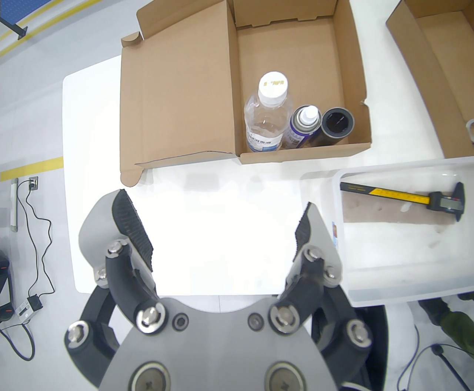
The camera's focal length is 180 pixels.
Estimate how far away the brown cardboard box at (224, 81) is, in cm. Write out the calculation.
Real span ≈ 48.8 cm
Endpoints: (120, 96), (361, 62)
Apparent span = √((361 - 120)² + (96 - 62)²) = 243 px
Depth = focal length · real span / apparent span = 180 · 48.8 / 243 = 36.1 cm
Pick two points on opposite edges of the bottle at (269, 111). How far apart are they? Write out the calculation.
Real span ≈ 6.2 cm
Endpoints: (244, 113), (292, 110)
Apparent span = √((292 - 244)² + (113 - 110)²) = 48 px
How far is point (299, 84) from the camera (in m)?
0.35
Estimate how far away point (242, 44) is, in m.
0.37
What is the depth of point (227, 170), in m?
0.38
